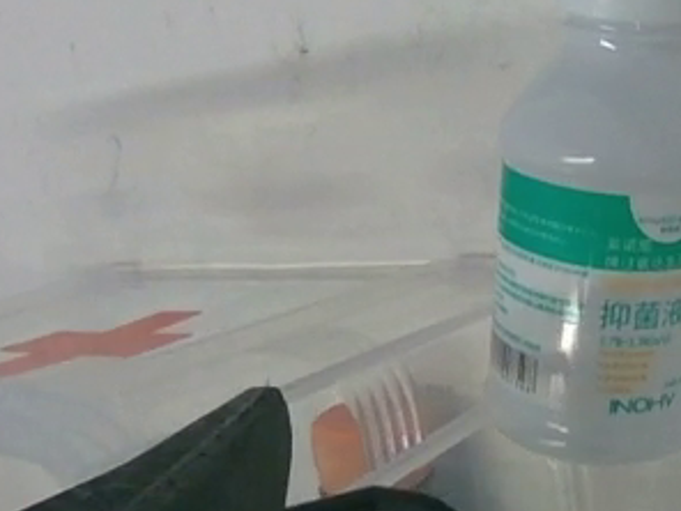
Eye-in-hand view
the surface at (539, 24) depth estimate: 22 centimetres
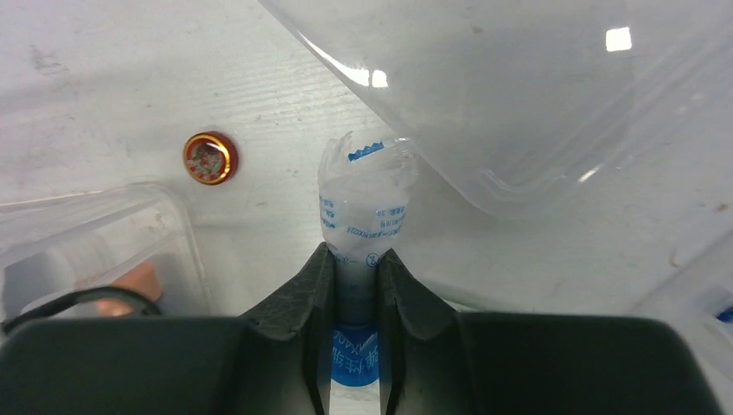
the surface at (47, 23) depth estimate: 18 centimetres
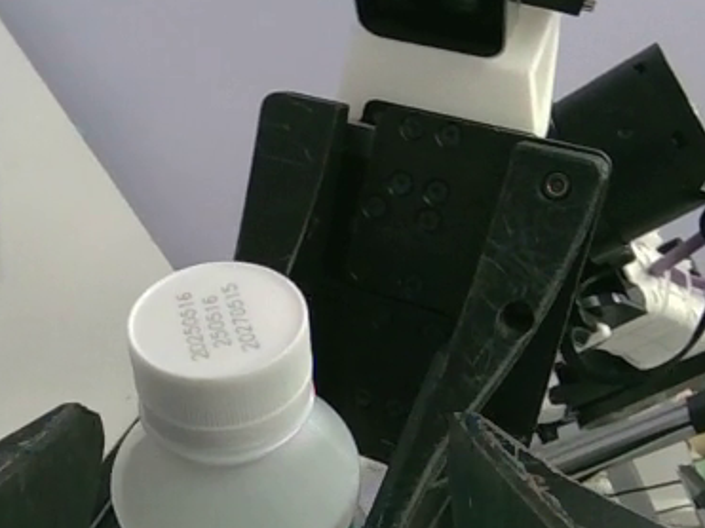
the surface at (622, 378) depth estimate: 57 centimetres
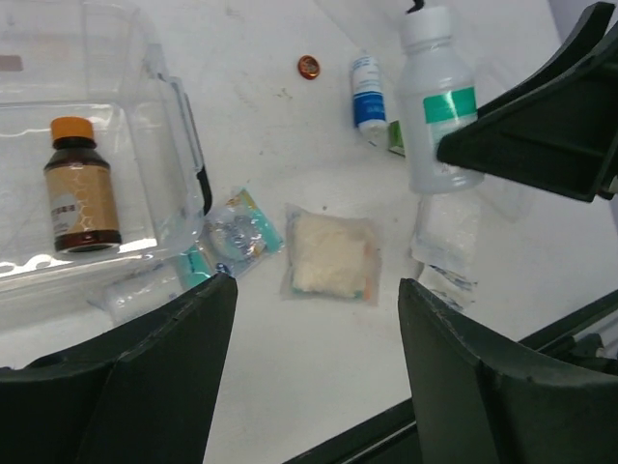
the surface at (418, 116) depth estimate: 23 centimetres
